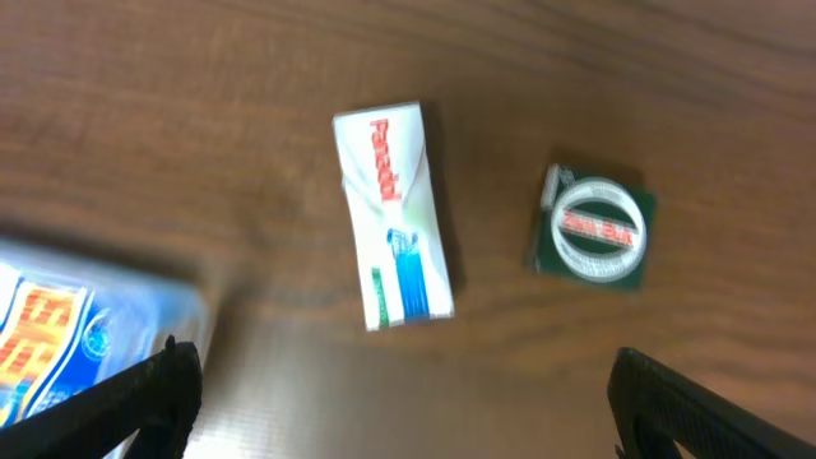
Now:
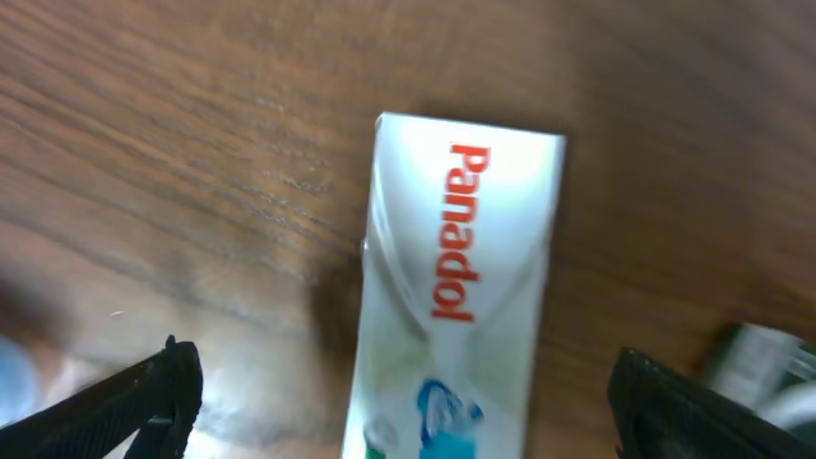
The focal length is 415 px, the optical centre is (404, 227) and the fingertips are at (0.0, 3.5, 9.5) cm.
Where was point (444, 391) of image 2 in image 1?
[397, 232]
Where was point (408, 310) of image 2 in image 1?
[371, 201]
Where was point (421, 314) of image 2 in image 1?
[377, 201]
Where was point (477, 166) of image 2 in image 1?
[383, 128]
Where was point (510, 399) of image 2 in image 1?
[430, 228]
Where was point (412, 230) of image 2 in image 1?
[362, 164]
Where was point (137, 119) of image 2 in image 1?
[210, 160]
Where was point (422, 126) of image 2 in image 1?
[354, 118]
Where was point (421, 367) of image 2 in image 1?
[384, 225]
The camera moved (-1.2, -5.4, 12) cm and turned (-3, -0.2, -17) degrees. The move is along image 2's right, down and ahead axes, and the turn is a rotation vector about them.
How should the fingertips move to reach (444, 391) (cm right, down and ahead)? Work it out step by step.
Same point in image 1: (397, 232)
Lens distortion: small
With the camera's turn undone = (397, 232) rotated by (3, 0.2, 17) degrees = (400, 209)
Parallax in y = 209 - 391 = -182 px
Pixels from centre = 209 - 227 = -18 px
Depth = (focal length * move down - pixels from centre * move ahead) / parallax = (415 * (-5.4) - (-18) * 12) / (-182) = (-2241 - (-216)) / (-182) = -2025 / (-182) = 11.1 cm
Right of the camera = (x - centre x) * depth / focal length = (444 - 404) * 11.1 / 415 = 1.1 cm
Down from the camera = (y - centre y) * depth / focal length = (391 - 227) * 11.1 / 415 = 4.4 cm
From the fingertips = (right, down, depth) - fingertips = (1.1, 4.4, 11.1) - (0.0, 3.5, 9.5) = (1.1, 0.9, 1.6) cm
Would the fingertips close on that exact spot? maybe
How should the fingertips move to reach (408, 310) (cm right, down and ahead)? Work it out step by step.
Same point in image 1: (371, 201)
Lens distortion: small
With the camera's turn undone = (371, 201) rotated by (3, 0.2, 17) degrees = (385, 171)
Parallax in y = 171 - 310 = -139 px
Pixels from centre = 171 - 227 = -56 px
Depth = (focal length * move down - pixels from centre * move ahead) / parallax = (415 * (-5.4) - (-56) * 12) / (-139) = (-2241 - (-672)) / (-139) = -1569 / (-139) = 11.3 cm
Right of the camera = (x - centre x) * depth / focal length = (408 - 404) * 11.3 / 415 = 0.1 cm
Down from the camera = (y - centre y) * depth / focal length = (310 - 227) * 11.3 / 415 = 2.3 cm
From the fingertips = (right, down, depth) - fingertips = (0.1, 2.3, 11.3) - (0.0, 3.5, 9.5) = (0.1, -1.2, 1.8) cm
Would the fingertips close on that exact spot? no
